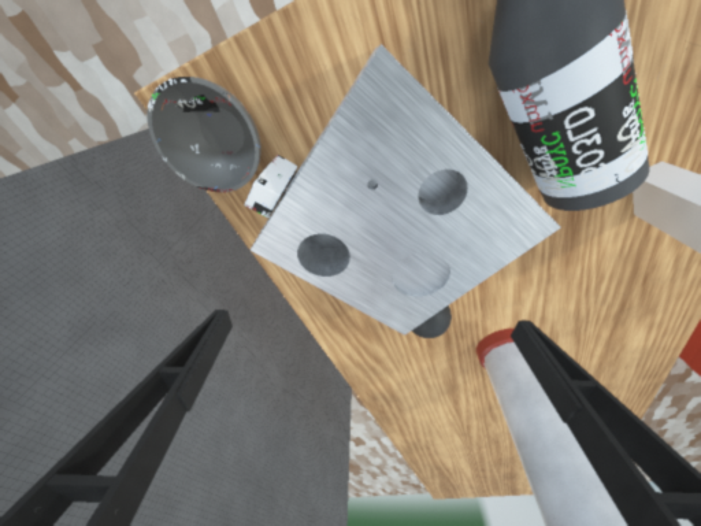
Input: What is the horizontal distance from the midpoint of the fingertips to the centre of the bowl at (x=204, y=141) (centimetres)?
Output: around 13.1 centimeters
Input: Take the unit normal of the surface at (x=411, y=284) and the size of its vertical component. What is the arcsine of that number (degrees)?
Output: around 89°
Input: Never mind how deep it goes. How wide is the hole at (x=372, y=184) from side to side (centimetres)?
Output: around 0.8 centimeters
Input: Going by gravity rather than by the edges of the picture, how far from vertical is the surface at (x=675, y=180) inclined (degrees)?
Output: around 0°
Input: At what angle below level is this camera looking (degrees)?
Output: around 52°
